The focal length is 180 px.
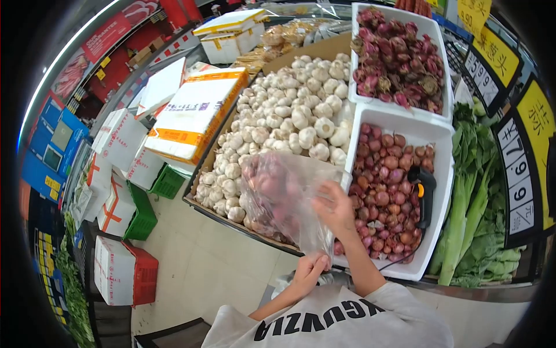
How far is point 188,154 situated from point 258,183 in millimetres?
379

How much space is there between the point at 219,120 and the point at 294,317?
29.64 inches

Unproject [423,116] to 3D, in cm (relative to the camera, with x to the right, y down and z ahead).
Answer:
(33.0, -14.9, 33.1)

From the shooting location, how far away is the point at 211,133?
698 mm

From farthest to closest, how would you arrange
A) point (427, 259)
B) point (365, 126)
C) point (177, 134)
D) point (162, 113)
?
point (162, 113)
point (177, 134)
point (365, 126)
point (427, 259)

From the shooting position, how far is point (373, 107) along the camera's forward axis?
0.378 metres

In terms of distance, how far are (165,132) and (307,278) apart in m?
0.866

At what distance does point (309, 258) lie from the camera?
11.68 inches

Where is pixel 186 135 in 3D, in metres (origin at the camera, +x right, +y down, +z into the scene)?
(-0.444, -0.175, 0.657)

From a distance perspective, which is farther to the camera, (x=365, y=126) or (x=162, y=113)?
(x=162, y=113)

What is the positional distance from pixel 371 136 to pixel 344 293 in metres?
0.431

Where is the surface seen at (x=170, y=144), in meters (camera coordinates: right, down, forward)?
(-0.530, -0.142, 0.654)

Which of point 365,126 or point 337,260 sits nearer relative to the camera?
point 337,260

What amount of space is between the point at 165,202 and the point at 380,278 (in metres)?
2.149

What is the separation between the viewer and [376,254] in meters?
0.418

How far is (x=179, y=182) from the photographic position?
1.674m

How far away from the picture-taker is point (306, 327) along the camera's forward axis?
20.0 centimetres

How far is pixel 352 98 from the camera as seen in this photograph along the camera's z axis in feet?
1.320

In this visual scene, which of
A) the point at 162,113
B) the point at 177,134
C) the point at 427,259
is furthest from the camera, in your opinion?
the point at 162,113

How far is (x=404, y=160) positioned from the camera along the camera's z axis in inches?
16.56

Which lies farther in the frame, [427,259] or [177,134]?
[177,134]

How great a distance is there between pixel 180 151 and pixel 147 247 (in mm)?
1922

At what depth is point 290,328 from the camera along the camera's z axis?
0.662 feet
